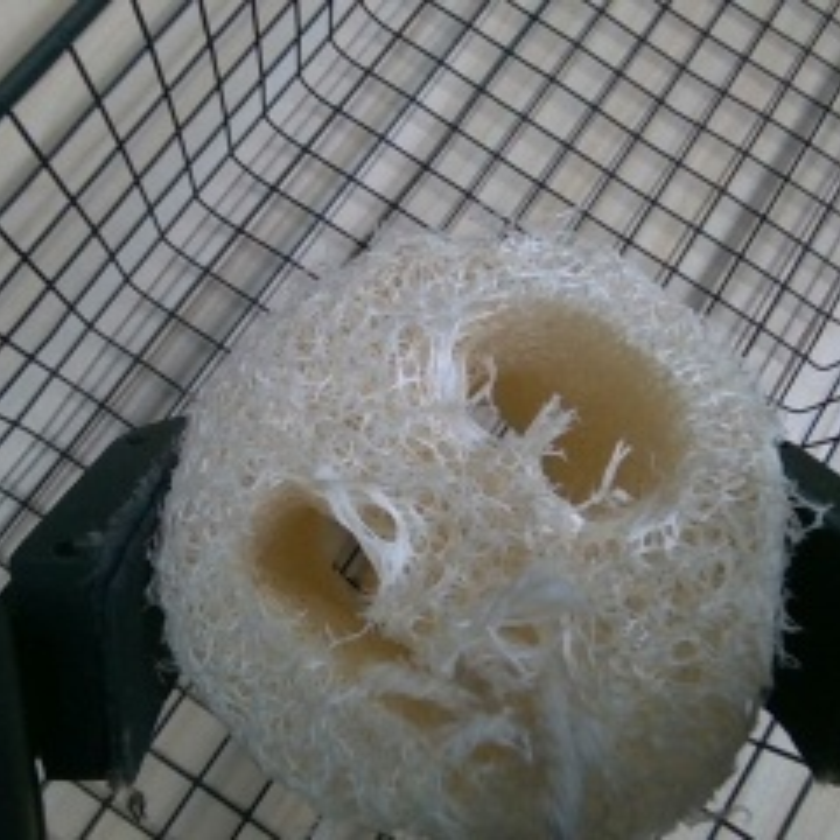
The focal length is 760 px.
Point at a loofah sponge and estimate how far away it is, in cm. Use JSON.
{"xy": [477, 516], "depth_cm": 6.8}
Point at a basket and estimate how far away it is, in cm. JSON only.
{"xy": [838, 159], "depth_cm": 19.8}
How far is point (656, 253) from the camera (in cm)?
18.9
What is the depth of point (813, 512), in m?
0.077
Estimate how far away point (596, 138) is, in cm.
19.4
